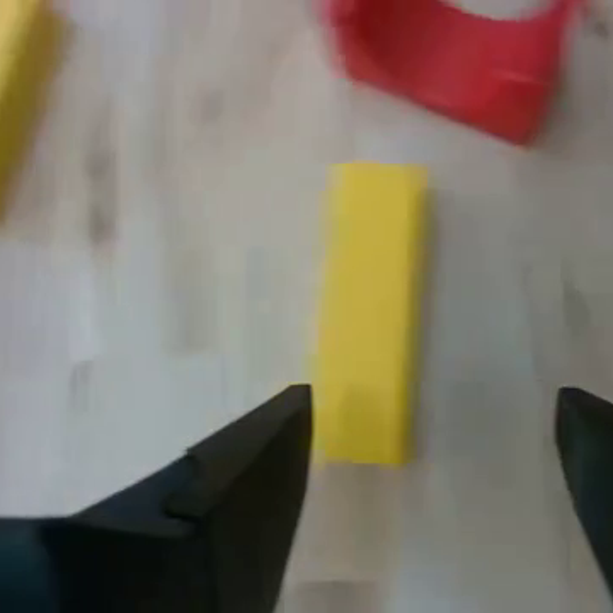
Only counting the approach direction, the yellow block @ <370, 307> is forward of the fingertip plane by 37 millimeters.
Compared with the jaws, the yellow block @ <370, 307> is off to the left.
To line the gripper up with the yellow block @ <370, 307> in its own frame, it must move 8 millimeters up.
